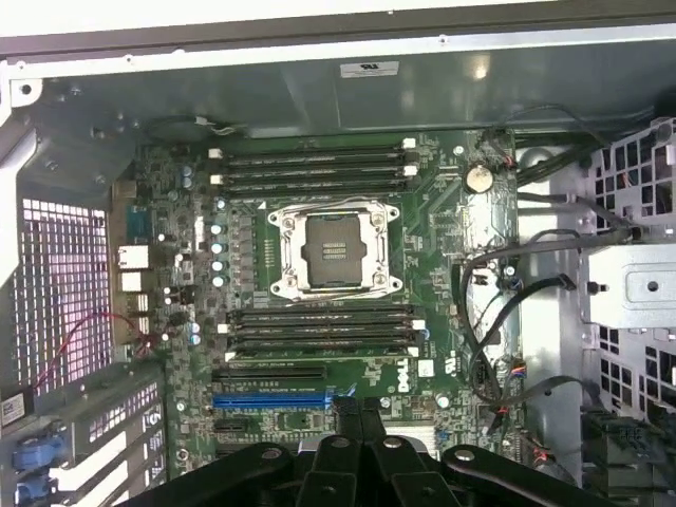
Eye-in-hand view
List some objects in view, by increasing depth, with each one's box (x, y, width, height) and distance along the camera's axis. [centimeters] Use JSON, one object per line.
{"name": "black cable", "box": [518, 192, 113, 35], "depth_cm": 29.7}
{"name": "black cable", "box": [486, 104, 123, 61], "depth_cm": 30.2}
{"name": "black cable", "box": [143, 114, 94, 30], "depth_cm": 30.8}
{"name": "black cable", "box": [469, 274, 108, 119], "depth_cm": 31.7}
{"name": "blue PCIe slot", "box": [213, 392, 120, 18], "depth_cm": 32.0}
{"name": "black RAM slot", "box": [224, 181, 185, 19], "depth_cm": 32.2}
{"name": "black RAM slot", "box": [227, 146, 181, 20], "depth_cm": 32.2}
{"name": "black RAM slot", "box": [229, 301, 185, 17], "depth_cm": 32.3}
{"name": "black RAM slot", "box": [224, 171, 179, 20], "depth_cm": 32.4}
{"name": "black RAM slot", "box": [214, 161, 189, 18], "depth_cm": 32.5}
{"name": "green motherboard", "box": [126, 131, 398, 345], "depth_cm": 32.6}
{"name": "black RAM slot", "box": [229, 336, 186, 16], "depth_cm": 32.6}
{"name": "silver CPU socket", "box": [268, 200, 135, 101], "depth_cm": 32.6}
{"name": "black RAM slot", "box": [233, 314, 177, 17], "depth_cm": 32.6}
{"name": "black RAM slot", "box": [212, 365, 114, 18], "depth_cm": 32.8}
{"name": "black RAM slot", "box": [233, 324, 178, 16], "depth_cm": 32.9}
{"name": "black RAM slot", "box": [213, 417, 35, 16], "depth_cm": 33.2}

